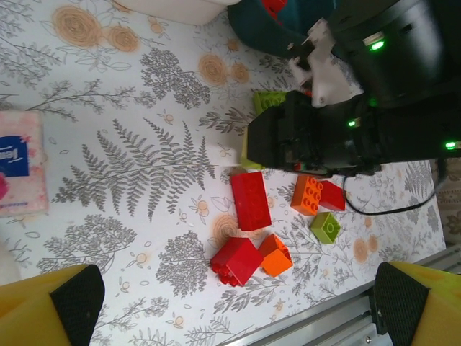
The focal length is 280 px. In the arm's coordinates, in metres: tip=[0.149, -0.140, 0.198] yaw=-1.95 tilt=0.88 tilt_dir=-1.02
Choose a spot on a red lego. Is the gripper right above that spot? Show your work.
Red lego: at (253, 215)
Spot straight below the gripper: (110, 252)
Gap right in the picture ~ 0.142 m
Gap up in the picture ~ 0.035 m
Picture right, in the arm's axes = (cos(yaw), sin(yaw)) = (cos(-1.95), sin(-1.95)) = (-0.370, -0.929)
Picture up, in the arm's axes = (-sin(yaw), cos(yaw)) = (0.929, -0.370)
Move = gap right * picture right + gap up * picture up = 0.142 * (-0.370, -0.929) + 0.035 * (0.929, -0.370) = (-0.020, -0.145) m
Target = tip + move = (0.149, -0.140) + (-0.020, -0.145) = (0.129, -0.285) m
Length of the move = sqrt((-0.020)**2 + (-0.145)**2) = 0.146 m
Lined up (within 0.02 m)? 0.146 >= 0.02, so no
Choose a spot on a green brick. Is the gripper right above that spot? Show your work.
Green brick: at (325, 227)
Spot straight below the gripper: (110, 252)
Gap right in the picture ~ 0.273 m
Gap up in the picture ~ 0.023 m
Picture right, in the arm's axes = (cos(yaw), sin(yaw)) = (cos(-1.95), sin(-1.95)) = (-0.370, -0.929)
Picture up, in the arm's axes = (-sin(yaw), cos(yaw)) = (0.929, -0.370)
Move = gap right * picture right + gap up * picture up = 0.273 * (-0.370, -0.929) + 0.023 * (0.929, -0.370) = (-0.080, -0.262) m
Target = tip + move = (0.149, -0.140) + (-0.080, -0.262) = (0.069, -0.402) m
Length of the move = sqrt((-0.080)**2 + (-0.262)**2) = 0.274 m
Lined up (within 0.02 m)? 0.274 >= 0.02, so no
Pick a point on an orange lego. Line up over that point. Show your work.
Orange lego: at (307, 190)
Spot straight below the gripper: (110, 252)
Gap right in the picture ~ 0.236 m
Gap up in the picture ~ 0.070 m
Picture right, in the arm's axes = (cos(yaw), sin(yaw)) = (cos(-1.95), sin(-1.95)) = (-0.370, -0.929)
Picture up, in the arm's axes = (-sin(yaw), cos(yaw)) = (0.929, -0.370)
Move = gap right * picture right + gap up * picture up = 0.236 * (-0.370, -0.929) + 0.070 * (0.929, -0.370) = (-0.022, -0.245) m
Target = tip + move = (0.149, -0.140) + (-0.022, -0.245) = (0.127, -0.385) m
Length of the move = sqrt((-0.022)**2 + (-0.245)**2) = 0.246 m
Lined up before moving (within 0.02 m)? 0.246 >= 0.02, so no
